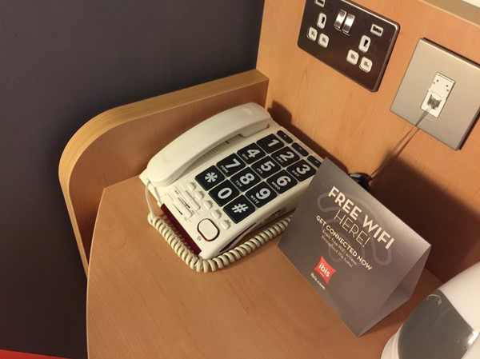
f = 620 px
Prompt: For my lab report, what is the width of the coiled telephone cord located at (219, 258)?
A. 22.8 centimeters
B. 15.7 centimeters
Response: B. 15.7 centimeters

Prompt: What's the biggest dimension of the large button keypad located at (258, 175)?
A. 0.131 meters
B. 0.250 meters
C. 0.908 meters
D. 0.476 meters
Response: A. 0.131 meters

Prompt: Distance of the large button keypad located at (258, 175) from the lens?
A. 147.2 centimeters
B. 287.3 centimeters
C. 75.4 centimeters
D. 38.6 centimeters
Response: C. 75.4 centimeters

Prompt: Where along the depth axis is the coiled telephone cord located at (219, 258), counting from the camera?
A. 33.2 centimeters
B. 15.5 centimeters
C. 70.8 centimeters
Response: C. 70.8 centimeters

